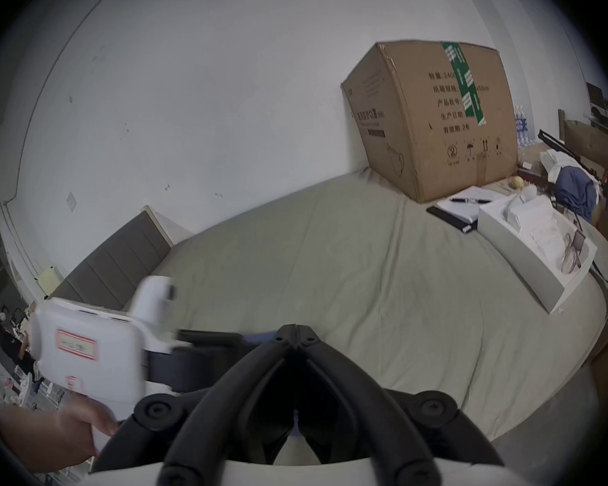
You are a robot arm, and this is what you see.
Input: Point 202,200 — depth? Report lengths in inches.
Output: Approx. 46.7 inches
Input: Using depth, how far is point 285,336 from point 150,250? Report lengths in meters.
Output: Approx. 1.459 meters
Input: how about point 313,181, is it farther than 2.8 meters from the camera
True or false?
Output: False
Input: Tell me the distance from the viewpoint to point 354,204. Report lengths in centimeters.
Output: Approx. 71.0 centimeters
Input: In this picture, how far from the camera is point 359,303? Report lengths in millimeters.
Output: Approx. 359 millimeters
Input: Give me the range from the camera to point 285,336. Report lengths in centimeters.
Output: Approx. 9.2 centimeters
